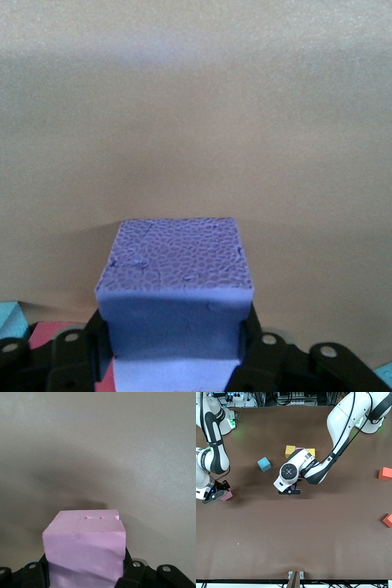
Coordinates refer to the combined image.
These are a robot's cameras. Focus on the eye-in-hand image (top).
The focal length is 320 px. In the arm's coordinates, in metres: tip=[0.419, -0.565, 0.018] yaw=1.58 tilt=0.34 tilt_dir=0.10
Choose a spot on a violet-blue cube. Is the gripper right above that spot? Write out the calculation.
Violet-blue cube: pixel (174, 285)
Where the gripper would land: (178, 319)
Error right in the image ≈ 0.000 m
Error up in the image ≈ 0.043 m
Image right, in the arm's axes = (cos(yaw), sin(yaw)) = (cos(1.58), sin(1.58)) = (-0.009, 1.000)
Image up, in the arm's axes = (-sin(yaw), cos(yaw)) = (-1.000, -0.009)
Move = error right * image right + error up * image up = 0.000 * (-0.009, 1.000) + 0.043 * (-1.000, -0.009) = (-0.043, 0.000) m
New position = tip + move = (0.419, -0.565) + (-0.043, 0.000) = (0.376, -0.565) m
Distance to move = sqrt((-0.043)^2 + 0.000^2) = 0.043 m
Lined up (within 0.02 m)? 0.043 >= 0.02, so no
